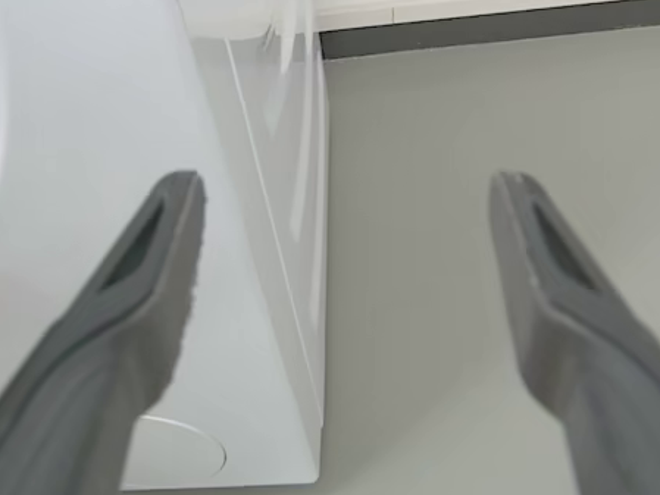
- true distance the point at (604, 344) to the point at (225, 122): 10.2 in
- true distance the point at (482, 310) to the point at (450, 121): 10.8 in
- true distance the point at (244, 301) to the point at (635, 238): 17.9 in
- camera range to the point at (635, 238): 27.2 in
